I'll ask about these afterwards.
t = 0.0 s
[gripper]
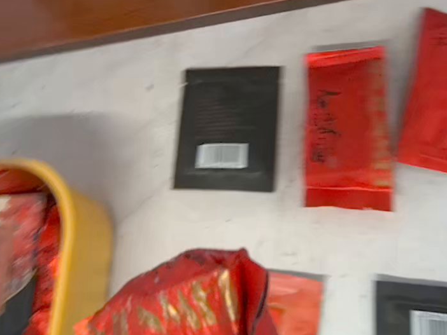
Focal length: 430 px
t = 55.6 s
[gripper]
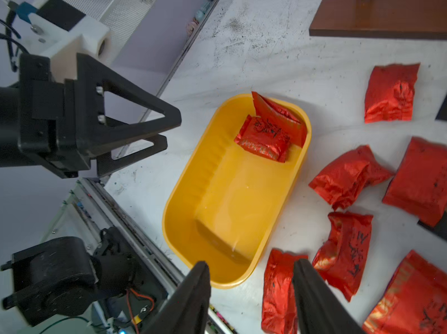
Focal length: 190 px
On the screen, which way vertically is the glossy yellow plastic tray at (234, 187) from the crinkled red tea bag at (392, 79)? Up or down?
down
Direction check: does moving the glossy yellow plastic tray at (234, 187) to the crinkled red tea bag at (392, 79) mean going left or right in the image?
right
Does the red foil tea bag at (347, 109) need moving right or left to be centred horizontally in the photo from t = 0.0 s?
left
